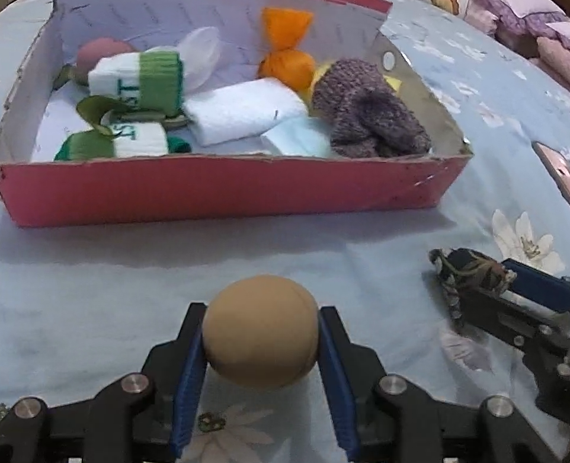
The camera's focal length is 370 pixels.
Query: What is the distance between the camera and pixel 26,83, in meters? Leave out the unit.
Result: 0.161
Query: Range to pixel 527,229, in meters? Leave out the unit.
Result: 0.245
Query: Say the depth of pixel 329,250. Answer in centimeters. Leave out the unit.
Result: 19.6
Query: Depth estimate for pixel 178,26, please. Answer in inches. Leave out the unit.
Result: 9.7
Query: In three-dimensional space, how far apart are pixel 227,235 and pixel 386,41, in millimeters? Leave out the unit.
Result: 234
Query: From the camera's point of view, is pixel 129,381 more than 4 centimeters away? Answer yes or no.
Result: yes
